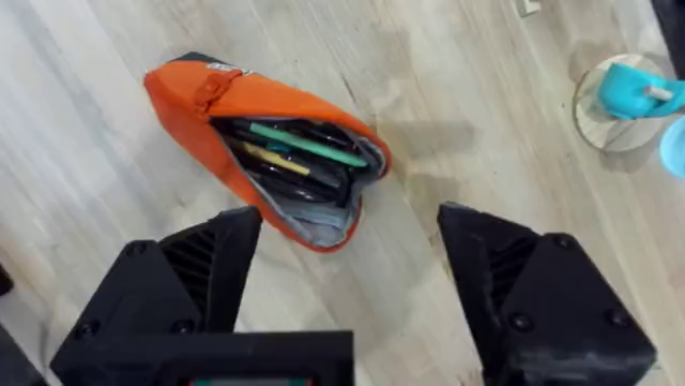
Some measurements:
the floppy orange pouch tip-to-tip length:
8.6 in
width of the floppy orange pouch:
4.0 in
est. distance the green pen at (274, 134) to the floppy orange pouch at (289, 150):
0.8 in
